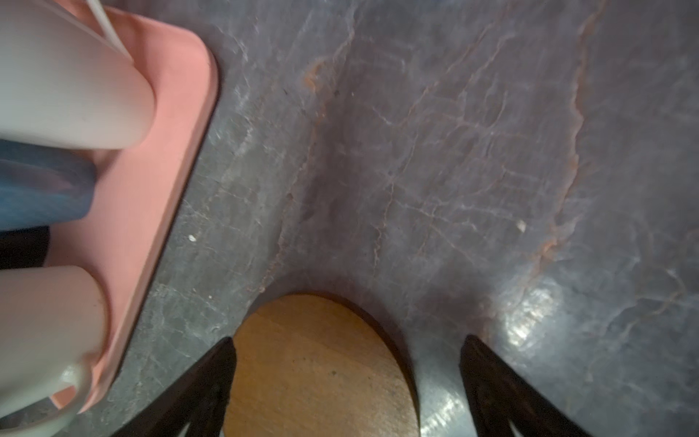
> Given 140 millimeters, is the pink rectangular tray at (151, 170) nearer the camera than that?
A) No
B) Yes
A)
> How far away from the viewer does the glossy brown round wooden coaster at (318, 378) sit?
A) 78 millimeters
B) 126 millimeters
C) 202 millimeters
B)
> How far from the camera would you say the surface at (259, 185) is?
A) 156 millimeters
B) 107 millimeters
A)
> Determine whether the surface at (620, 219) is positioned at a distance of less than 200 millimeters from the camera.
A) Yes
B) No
A)
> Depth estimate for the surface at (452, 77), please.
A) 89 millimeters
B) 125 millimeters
B)
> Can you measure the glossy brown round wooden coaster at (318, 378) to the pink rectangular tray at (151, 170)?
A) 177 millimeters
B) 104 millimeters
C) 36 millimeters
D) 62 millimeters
A)
